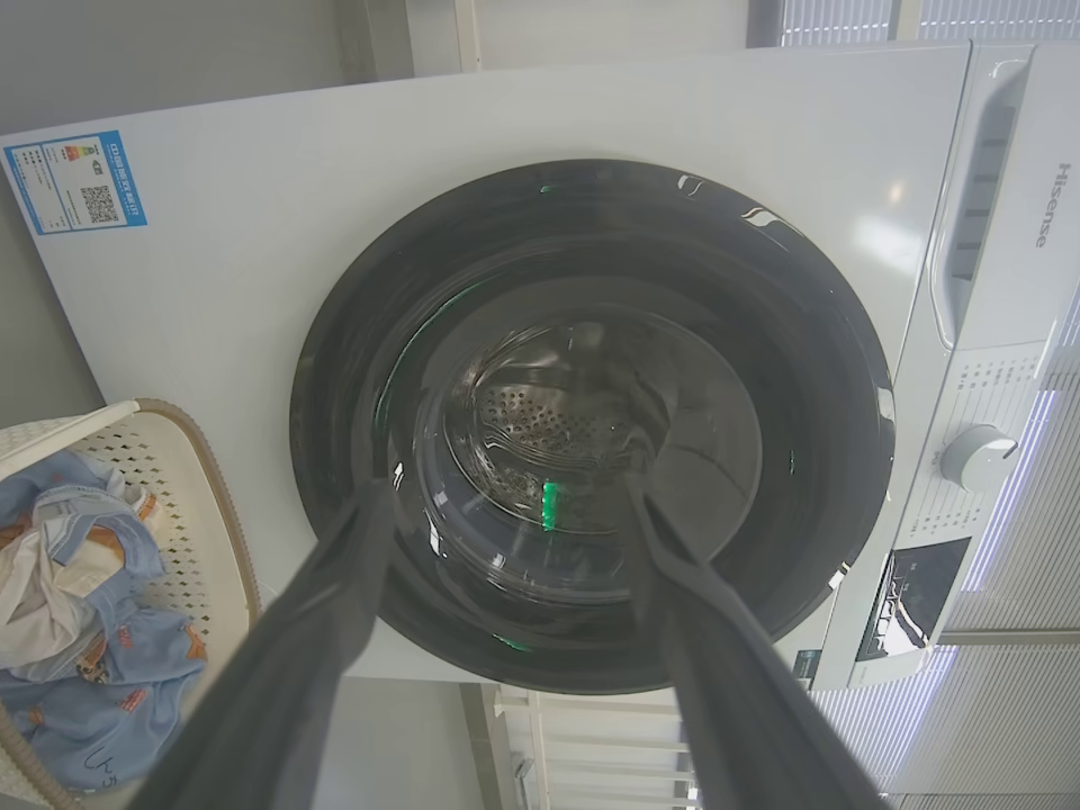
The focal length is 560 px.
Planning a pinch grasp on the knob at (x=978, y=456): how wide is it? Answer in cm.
Somewhere near 5.2cm.
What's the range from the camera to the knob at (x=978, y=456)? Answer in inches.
Roughly 16.2in from the viewpoint.
